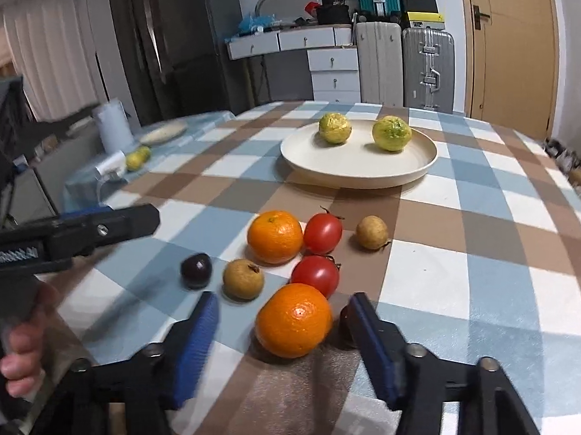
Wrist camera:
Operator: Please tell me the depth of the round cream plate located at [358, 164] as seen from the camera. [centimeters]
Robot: 31 cm
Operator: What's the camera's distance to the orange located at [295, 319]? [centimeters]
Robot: 12 cm
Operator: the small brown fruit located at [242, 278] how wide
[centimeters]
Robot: 3 cm
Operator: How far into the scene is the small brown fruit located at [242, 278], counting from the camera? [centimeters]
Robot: 17 cm
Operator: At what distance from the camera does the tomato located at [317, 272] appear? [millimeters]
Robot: 159 mm
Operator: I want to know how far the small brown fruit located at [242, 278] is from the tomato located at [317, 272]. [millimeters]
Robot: 47 mm
